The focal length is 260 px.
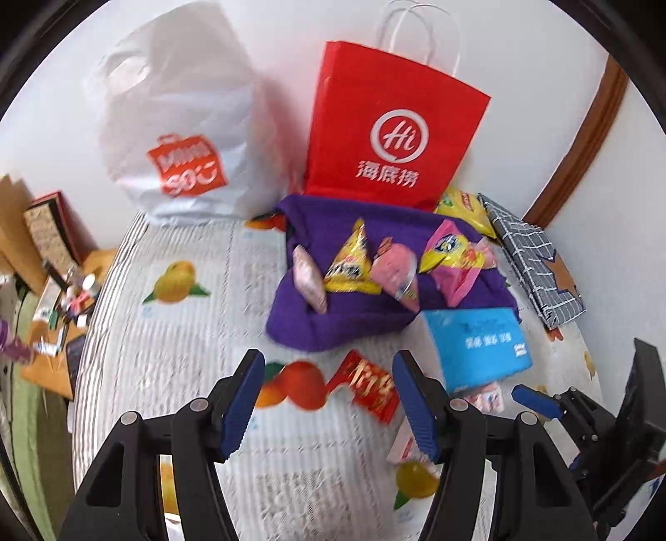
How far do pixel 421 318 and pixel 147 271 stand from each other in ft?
1.09

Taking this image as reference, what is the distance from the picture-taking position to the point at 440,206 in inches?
16.64

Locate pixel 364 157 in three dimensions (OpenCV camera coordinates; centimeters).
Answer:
(5.0, -18.6, 32.5)

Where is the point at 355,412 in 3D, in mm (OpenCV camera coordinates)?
(26, 119, 226)

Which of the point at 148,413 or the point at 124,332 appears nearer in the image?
the point at 148,413

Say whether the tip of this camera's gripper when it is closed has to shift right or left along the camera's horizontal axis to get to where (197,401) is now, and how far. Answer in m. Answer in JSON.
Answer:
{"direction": "left", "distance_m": 0.045}

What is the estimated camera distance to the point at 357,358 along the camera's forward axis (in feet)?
0.81

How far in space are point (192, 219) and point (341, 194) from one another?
225mm

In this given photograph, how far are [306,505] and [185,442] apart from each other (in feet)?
0.58

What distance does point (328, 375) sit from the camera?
245 millimetres

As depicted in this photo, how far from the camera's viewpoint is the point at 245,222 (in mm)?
352

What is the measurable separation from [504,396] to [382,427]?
18.4 cm

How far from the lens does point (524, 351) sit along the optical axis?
235 mm

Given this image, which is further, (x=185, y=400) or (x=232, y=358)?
(x=232, y=358)

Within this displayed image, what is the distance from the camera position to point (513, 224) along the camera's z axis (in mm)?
517

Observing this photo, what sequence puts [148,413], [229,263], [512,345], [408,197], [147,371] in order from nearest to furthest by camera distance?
[148,413] → [147,371] → [512,345] → [229,263] → [408,197]

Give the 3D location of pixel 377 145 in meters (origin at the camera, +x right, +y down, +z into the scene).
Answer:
(0.067, -0.199, 0.310)

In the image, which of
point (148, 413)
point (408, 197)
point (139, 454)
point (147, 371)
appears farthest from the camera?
point (408, 197)

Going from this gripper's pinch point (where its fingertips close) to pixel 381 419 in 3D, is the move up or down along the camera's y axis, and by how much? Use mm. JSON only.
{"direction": "down", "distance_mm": 87}

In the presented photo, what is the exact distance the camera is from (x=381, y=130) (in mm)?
292

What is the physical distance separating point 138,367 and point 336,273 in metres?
0.24

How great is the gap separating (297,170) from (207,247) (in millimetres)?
212

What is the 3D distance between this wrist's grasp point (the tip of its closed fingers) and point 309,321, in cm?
10.5

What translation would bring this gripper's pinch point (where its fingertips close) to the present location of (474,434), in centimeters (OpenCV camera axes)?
(4.4, 0.8, -7.2)

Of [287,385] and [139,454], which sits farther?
[287,385]

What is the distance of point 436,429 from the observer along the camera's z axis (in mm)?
66

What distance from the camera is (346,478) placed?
0.600 feet
